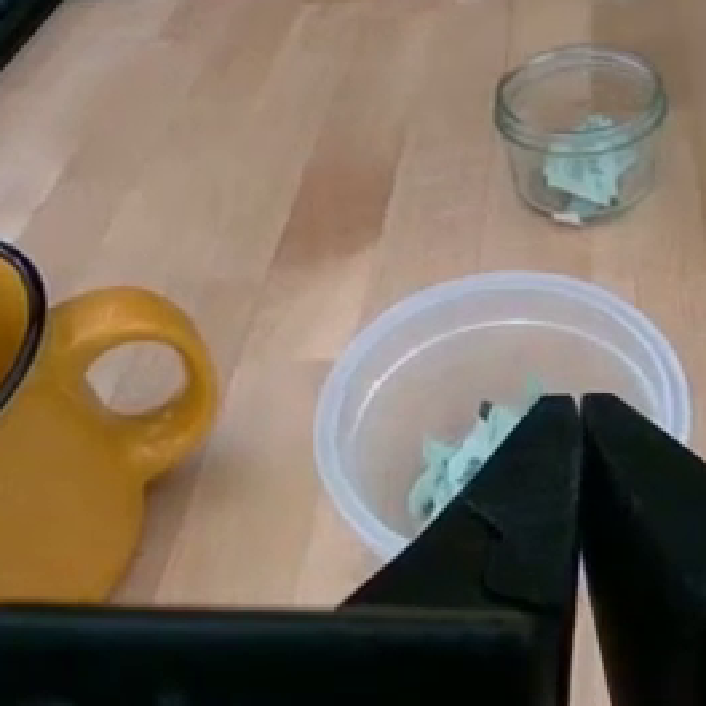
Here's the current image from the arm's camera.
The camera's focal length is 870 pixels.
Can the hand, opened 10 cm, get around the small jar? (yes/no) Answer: Yes.
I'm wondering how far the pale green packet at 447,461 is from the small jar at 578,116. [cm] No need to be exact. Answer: I'd say 17 cm.
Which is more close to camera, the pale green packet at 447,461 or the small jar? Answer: The pale green packet is in front.
